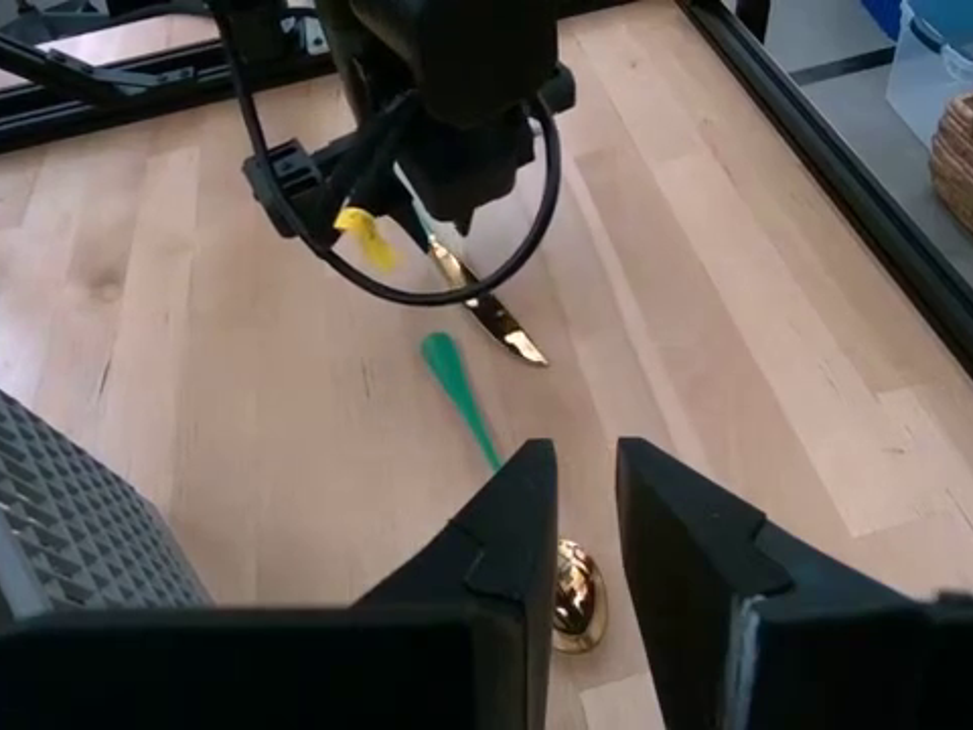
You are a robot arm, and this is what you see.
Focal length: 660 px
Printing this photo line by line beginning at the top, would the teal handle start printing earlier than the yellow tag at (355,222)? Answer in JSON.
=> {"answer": "no"}
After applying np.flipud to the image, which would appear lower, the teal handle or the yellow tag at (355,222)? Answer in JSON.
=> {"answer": "the yellow tag"}
